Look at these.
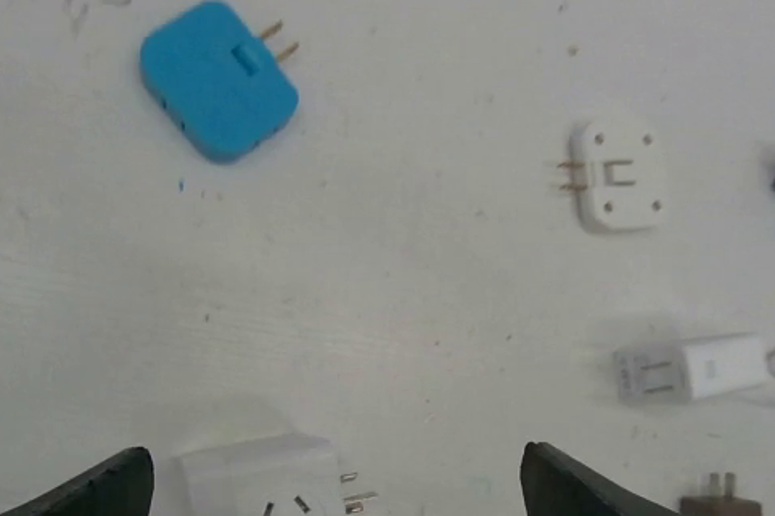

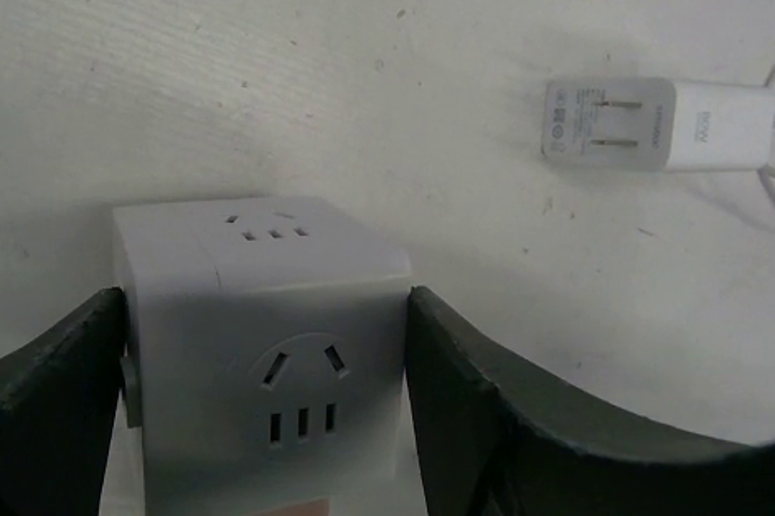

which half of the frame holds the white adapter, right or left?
left
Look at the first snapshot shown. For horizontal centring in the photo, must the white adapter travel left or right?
left
